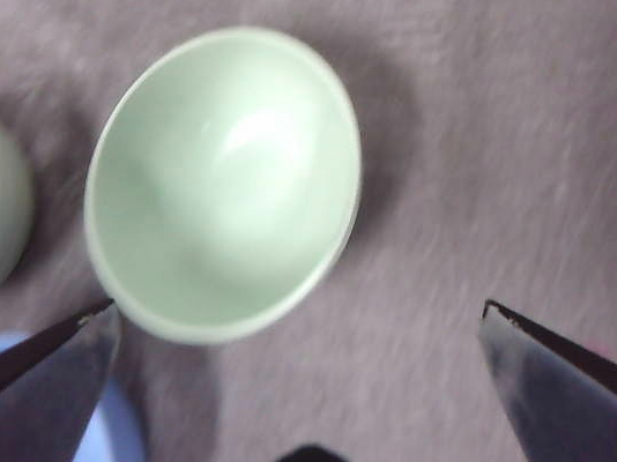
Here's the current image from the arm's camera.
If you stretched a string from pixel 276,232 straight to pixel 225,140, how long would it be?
about 6.0 cm

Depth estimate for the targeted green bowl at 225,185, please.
about 28.5 cm

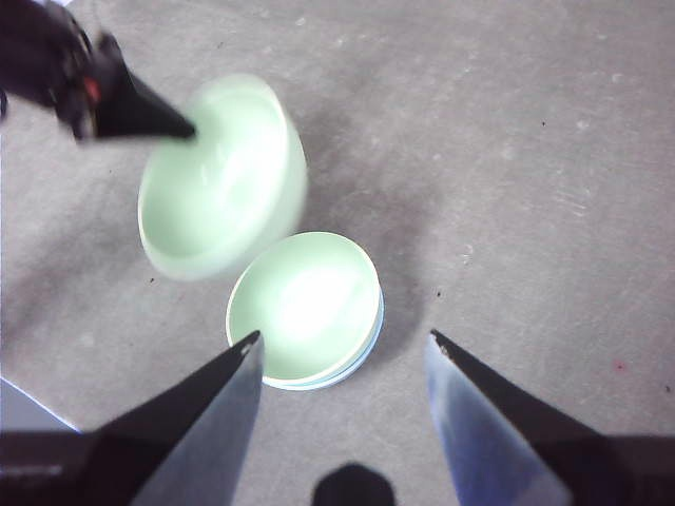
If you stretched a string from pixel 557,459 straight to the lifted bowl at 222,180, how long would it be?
about 43.3 cm

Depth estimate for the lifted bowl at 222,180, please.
about 46.4 cm

